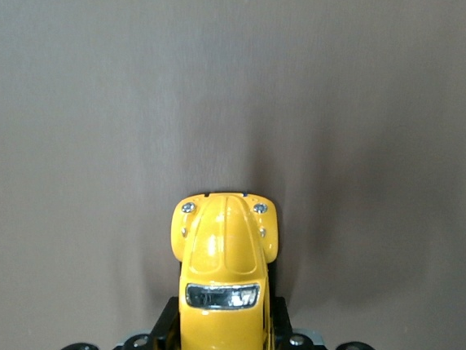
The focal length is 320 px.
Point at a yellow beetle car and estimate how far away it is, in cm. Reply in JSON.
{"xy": [224, 232], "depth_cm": 12.9}
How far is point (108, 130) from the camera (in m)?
0.147
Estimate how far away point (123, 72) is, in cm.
14.2
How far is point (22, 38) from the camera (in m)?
0.142
